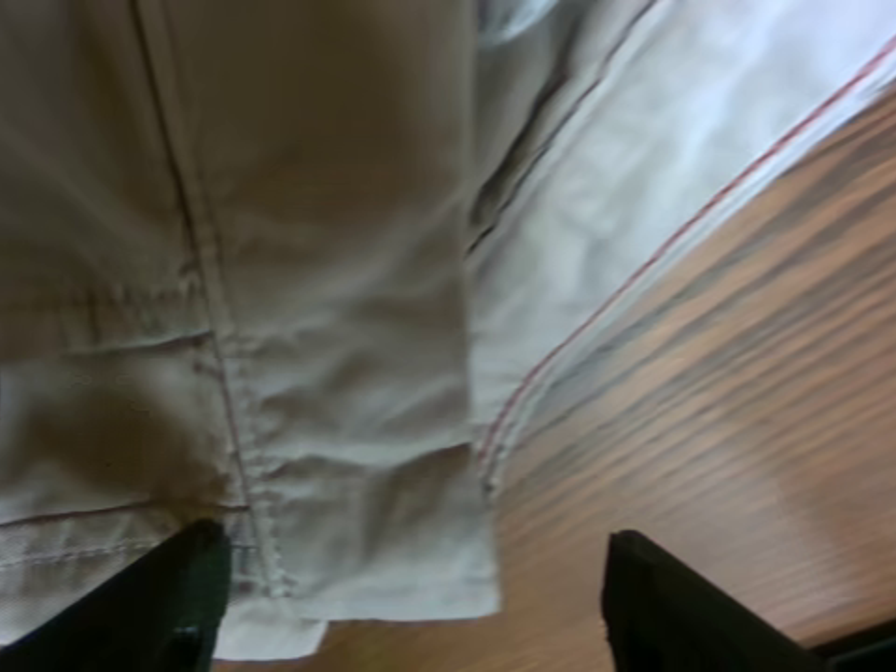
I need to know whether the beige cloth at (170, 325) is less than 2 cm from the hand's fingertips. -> No
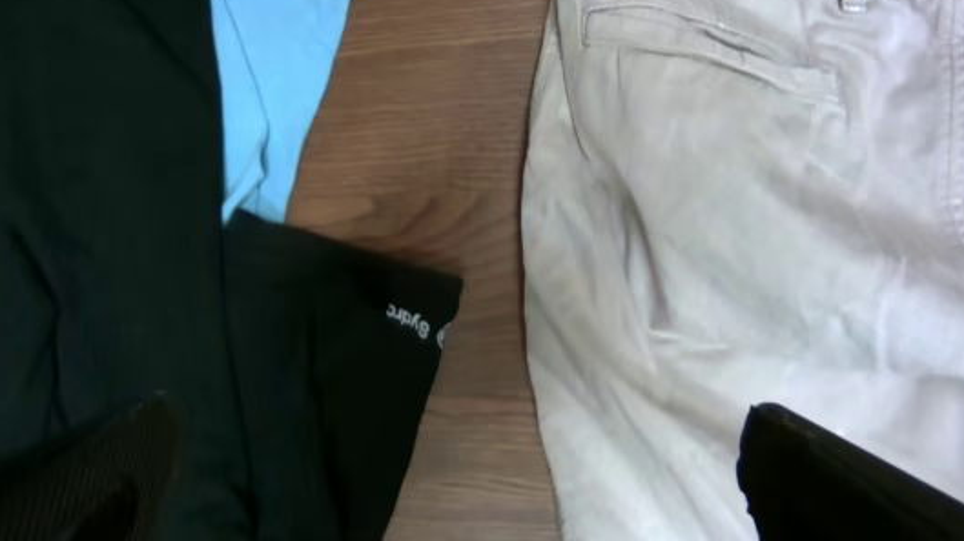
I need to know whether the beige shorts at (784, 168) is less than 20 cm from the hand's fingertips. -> No
